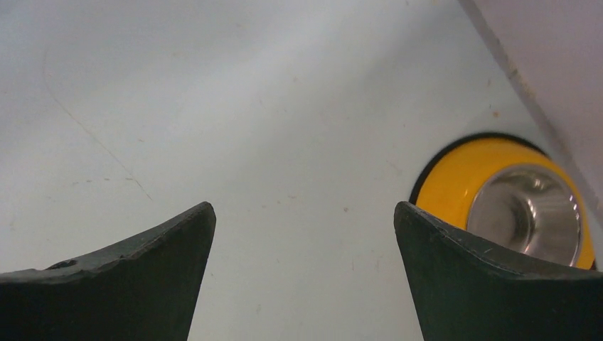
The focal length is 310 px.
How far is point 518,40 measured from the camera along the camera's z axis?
13.43 inches

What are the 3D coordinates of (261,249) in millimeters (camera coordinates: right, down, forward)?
(-43, 79, 308)

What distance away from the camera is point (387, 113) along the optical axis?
0.332 metres

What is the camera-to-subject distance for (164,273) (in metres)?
0.097

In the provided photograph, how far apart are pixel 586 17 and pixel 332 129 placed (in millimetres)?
254

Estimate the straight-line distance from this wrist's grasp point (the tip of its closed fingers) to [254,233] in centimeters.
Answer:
17.1

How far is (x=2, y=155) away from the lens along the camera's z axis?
10.50 inches

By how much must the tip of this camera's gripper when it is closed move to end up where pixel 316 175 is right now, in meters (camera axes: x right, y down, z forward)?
(0.013, -0.014, 0.169)

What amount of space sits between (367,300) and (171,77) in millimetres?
304

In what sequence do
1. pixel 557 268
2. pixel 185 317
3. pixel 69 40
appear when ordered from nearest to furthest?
1. pixel 557 268
2. pixel 185 317
3. pixel 69 40

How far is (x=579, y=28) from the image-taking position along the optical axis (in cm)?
28.9

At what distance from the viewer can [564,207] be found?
0.323 meters

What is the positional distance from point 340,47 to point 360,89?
49 millimetres

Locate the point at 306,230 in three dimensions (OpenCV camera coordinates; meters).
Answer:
(0.003, 0.062, 0.317)

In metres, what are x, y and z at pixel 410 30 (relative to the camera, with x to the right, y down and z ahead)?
(0.117, -0.155, 0.336)

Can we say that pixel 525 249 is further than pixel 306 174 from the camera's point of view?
Yes

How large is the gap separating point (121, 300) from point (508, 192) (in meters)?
0.387

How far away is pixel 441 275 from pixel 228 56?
0.278 meters

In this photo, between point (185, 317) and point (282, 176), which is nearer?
point (185, 317)

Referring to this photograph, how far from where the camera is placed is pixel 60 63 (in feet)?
0.899

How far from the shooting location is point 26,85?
26.9cm

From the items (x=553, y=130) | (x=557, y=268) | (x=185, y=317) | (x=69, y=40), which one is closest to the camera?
(x=557, y=268)

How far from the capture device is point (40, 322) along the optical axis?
0.056 metres

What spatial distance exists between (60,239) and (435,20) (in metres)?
0.441

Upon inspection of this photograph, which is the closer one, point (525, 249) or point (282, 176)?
point (282, 176)

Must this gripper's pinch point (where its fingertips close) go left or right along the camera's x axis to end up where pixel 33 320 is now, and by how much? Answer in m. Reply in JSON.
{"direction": "left", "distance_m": 0.048}

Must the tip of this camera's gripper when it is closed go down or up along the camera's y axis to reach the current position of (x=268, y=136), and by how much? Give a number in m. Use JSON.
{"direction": "up", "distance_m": 0.053}
